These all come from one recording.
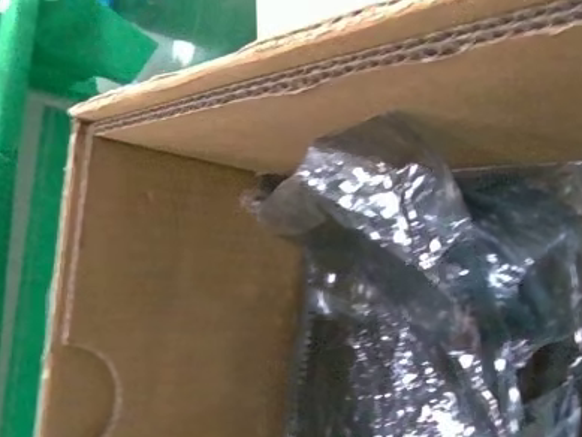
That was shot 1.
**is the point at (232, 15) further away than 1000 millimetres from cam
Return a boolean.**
true

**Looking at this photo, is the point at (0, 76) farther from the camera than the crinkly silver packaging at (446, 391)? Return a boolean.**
true

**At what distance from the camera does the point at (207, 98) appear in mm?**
The depth is 177 millimetres.

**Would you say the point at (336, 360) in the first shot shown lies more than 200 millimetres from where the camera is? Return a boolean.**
true

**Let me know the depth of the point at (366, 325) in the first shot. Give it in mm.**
Close to 265 millimetres.

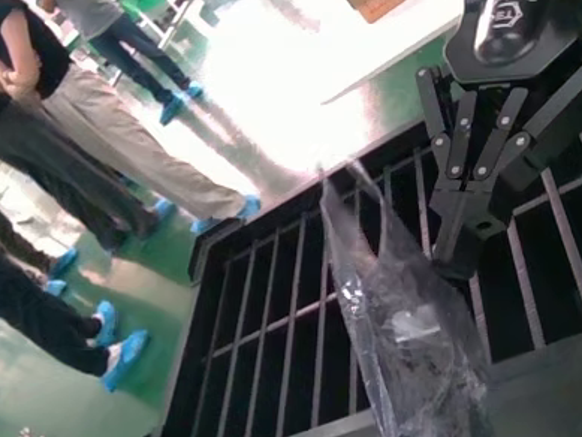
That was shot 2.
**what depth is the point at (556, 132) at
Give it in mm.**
Approximately 255 millimetres.

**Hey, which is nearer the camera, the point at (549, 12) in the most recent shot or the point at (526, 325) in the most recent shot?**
Pretty sure it's the point at (549, 12) in the most recent shot.

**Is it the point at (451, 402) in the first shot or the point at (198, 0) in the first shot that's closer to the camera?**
Pretty sure it's the point at (451, 402) in the first shot.

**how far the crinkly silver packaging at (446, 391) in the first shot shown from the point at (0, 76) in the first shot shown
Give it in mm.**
Around 939 millimetres, point to point.

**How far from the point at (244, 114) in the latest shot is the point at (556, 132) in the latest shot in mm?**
That's roughly 3364 millimetres.

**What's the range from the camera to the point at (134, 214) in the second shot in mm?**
Depth: 3125 millimetres.

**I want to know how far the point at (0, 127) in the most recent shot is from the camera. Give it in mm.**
I'd estimate 2429 millimetres.

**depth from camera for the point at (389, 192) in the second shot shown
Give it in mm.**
That's 597 millimetres.

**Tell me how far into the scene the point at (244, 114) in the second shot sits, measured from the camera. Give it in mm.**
Its depth is about 3548 millimetres.

